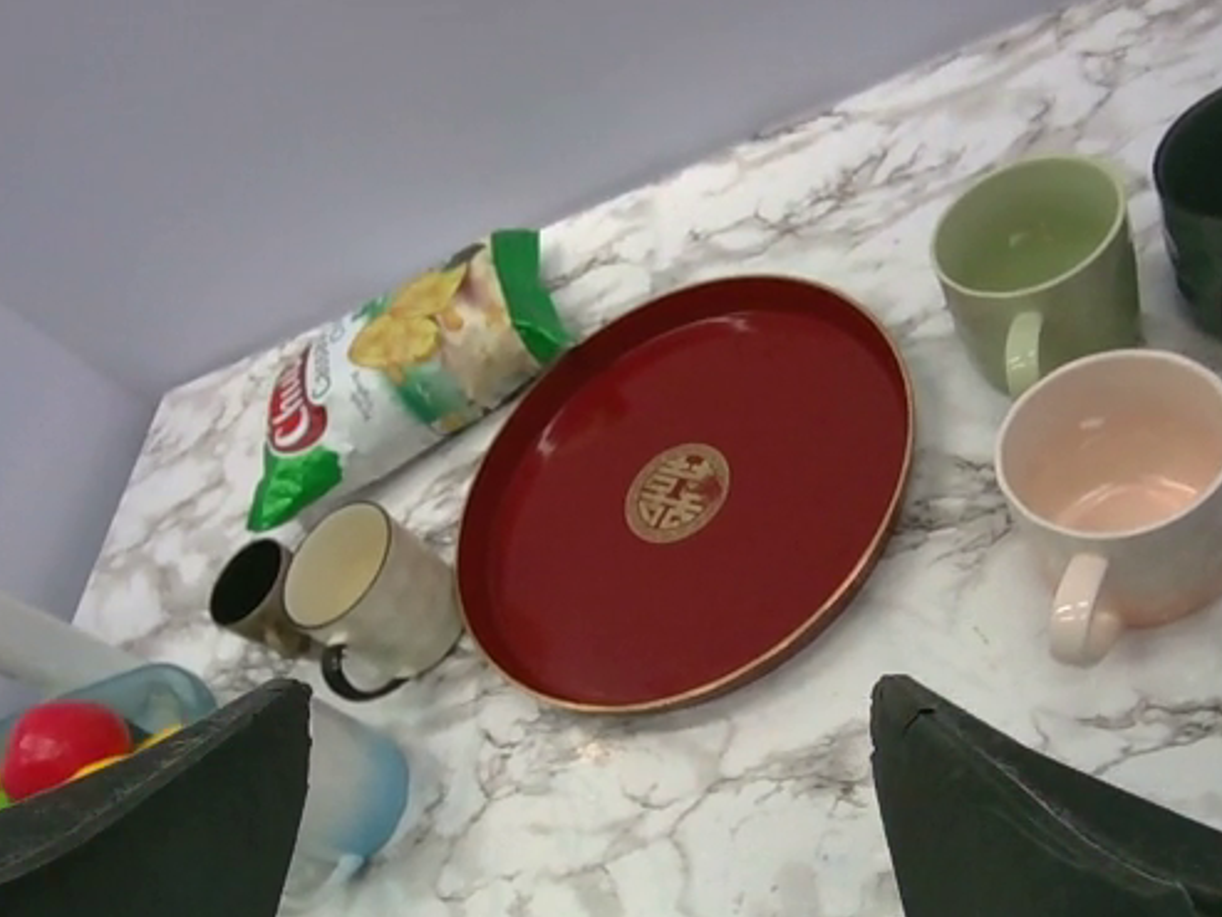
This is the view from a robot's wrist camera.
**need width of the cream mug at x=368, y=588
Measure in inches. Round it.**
I'd estimate 4 in.

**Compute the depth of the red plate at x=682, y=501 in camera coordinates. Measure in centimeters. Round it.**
The camera is 59 cm from the red plate at x=682, y=501.

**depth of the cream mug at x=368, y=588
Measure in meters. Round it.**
It's 0.57 m away.

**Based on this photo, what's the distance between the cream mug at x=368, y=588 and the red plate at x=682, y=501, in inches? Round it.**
Just about 8 in.

